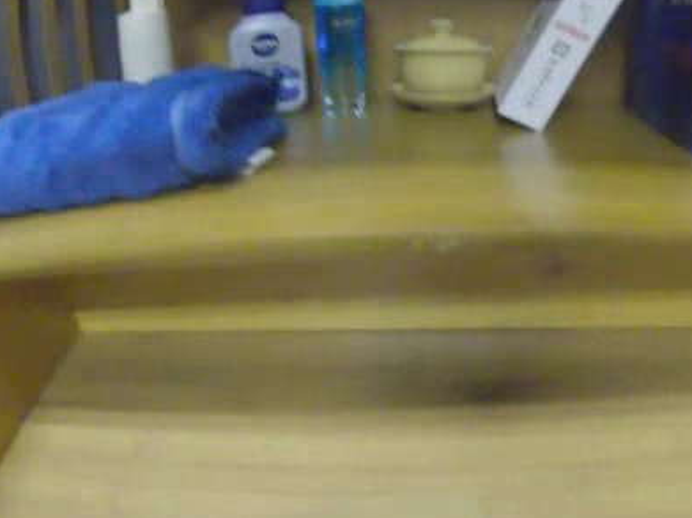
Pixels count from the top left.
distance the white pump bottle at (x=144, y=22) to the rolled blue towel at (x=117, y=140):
22 cm.
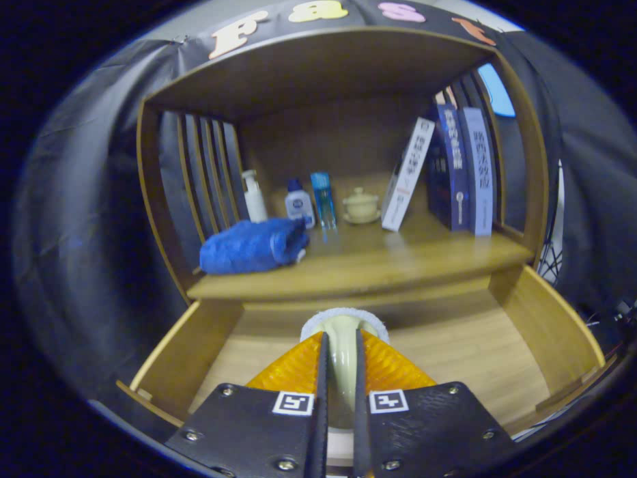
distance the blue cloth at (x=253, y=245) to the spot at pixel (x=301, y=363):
25 cm.
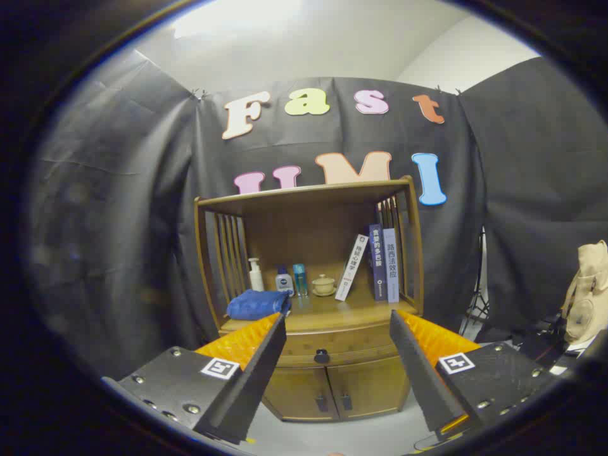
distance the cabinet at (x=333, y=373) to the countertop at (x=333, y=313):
21 cm.
